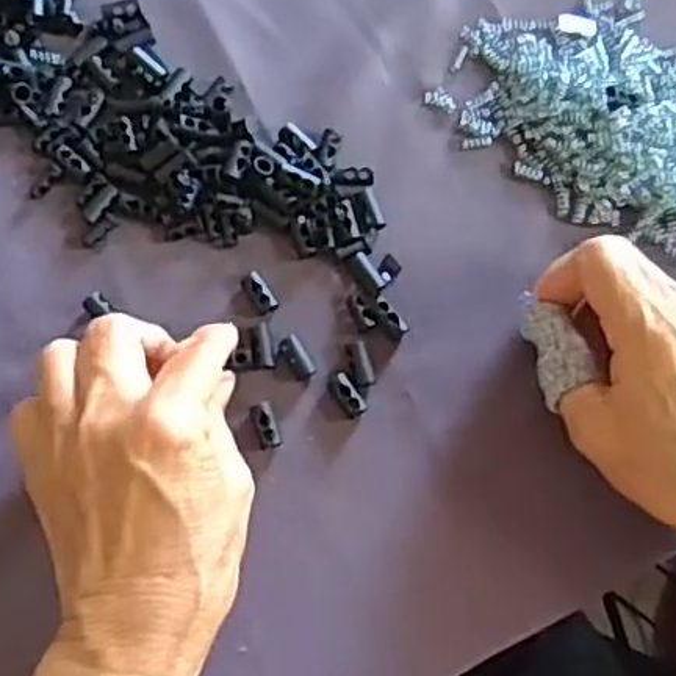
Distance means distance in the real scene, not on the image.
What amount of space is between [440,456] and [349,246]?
9.5cm

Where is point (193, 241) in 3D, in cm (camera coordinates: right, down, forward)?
(-6.2, -4.3, 39.8)

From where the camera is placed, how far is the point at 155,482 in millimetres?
308

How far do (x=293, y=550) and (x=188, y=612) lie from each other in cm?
7.2

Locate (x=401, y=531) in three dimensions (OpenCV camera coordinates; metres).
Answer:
(0.026, 0.074, 0.373)

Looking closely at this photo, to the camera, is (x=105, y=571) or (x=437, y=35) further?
(x=437, y=35)

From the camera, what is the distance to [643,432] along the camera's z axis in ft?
1.058

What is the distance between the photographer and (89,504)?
315 mm

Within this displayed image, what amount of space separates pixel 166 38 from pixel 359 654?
0.908 feet

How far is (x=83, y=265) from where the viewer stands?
39.6cm

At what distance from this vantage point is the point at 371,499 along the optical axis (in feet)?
1.232

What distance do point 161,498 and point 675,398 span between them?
0.176 m

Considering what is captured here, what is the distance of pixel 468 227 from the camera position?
1.329 ft

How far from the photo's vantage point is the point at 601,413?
0.334m

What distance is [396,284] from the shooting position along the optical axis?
402 millimetres

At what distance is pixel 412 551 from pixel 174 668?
4.17 inches

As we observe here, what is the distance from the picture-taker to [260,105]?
0.411 meters

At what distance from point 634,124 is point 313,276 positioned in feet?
0.522

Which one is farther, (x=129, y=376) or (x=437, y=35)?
(x=437, y=35)

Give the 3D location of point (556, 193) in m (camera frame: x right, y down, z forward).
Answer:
(0.099, -0.066, 0.403)
